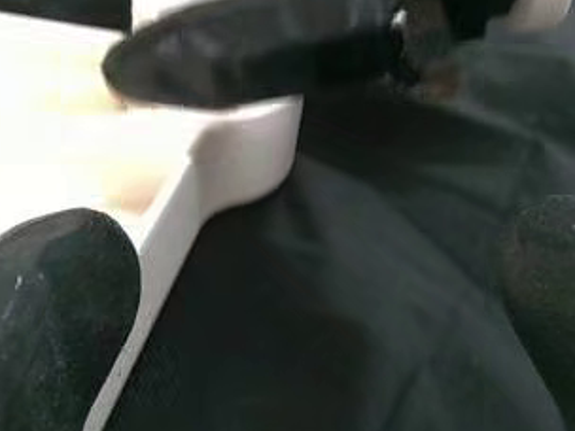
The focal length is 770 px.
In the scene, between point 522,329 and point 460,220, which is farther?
point 460,220

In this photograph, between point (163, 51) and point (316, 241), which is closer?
point (163, 51)

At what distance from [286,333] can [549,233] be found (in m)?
0.12

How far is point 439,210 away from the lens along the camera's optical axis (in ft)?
0.82

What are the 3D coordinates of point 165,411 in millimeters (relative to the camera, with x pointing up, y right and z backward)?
(-47, -29, -186)

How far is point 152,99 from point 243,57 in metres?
0.03

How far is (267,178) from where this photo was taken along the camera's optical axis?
0.24 m

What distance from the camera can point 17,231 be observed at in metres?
0.09

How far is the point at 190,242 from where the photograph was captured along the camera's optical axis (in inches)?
8.82

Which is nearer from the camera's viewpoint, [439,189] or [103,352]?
[103,352]

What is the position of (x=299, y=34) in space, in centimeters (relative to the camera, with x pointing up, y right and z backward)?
(3.9, 0.2, -16.6)

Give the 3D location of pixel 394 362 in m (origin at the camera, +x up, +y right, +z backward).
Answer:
(-0.038, 0.027, -0.202)

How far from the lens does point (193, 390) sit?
191 millimetres

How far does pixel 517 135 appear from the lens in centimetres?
28.5

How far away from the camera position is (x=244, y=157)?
0.735 ft

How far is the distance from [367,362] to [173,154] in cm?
7.5

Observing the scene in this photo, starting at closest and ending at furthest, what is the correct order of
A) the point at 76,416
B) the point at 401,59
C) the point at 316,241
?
the point at 76,416, the point at 401,59, the point at 316,241

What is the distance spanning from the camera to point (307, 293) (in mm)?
219

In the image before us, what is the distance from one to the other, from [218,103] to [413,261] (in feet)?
0.28

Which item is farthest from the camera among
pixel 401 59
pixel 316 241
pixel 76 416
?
pixel 316 241

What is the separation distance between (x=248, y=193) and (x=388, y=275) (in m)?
0.05

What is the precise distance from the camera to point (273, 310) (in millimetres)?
213

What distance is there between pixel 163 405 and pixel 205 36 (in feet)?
0.29
